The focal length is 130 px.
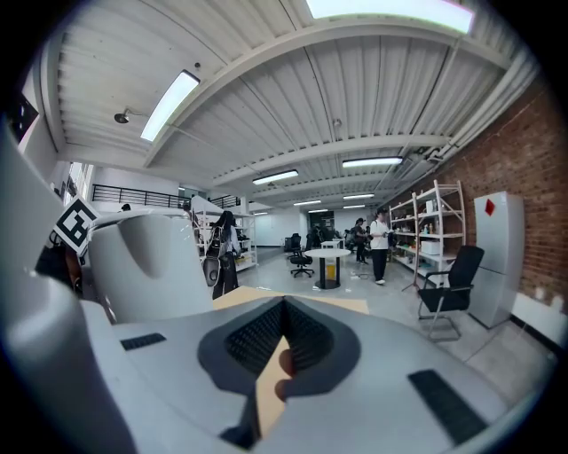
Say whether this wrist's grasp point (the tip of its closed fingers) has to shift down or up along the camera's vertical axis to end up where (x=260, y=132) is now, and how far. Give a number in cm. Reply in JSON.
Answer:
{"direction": "up", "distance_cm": 161.3}

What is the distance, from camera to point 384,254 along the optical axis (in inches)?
97.51

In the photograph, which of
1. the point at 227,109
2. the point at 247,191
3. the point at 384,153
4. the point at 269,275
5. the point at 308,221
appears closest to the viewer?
the point at 227,109

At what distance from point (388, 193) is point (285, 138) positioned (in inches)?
183.28

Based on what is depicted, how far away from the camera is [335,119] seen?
64.13 inches

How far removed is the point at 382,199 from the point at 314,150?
421.6 centimetres

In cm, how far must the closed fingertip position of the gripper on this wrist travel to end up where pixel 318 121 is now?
236.7

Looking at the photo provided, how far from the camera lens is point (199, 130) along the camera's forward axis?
5.280 ft

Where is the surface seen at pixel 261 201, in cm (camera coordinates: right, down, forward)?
(-98.5, -105.1, 531.7)

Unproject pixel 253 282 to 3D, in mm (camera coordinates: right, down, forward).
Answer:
(-800, 1357, 3138)

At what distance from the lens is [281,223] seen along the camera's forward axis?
19.224 feet

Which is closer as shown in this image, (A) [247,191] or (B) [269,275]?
(B) [269,275]

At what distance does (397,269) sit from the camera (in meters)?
3.027

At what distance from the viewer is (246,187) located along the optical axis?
4.424 m

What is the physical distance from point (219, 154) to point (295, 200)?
3.510m

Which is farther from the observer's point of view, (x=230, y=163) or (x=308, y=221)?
(x=308, y=221)

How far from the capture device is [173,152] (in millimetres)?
1940

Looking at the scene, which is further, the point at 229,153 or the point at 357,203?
the point at 357,203

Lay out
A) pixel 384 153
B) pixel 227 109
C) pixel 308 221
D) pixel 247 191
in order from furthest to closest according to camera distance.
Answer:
pixel 308 221, pixel 247 191, pixel 384 153, pixel 227 109

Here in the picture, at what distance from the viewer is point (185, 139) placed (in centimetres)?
169.9

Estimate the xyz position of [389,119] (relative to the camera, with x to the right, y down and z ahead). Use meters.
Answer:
(1.597, -1.679, 1.422)

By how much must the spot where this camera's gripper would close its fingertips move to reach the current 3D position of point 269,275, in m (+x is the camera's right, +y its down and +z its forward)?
(-0.454, 1.290, 3.535)

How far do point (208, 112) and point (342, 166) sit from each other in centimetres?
313.1

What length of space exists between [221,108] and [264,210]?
496.2cm

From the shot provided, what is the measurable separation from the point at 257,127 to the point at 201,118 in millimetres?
836

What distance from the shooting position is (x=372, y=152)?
240.6cm

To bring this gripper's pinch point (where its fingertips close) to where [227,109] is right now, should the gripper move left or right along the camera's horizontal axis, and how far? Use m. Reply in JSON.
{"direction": "left", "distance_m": 0.756}
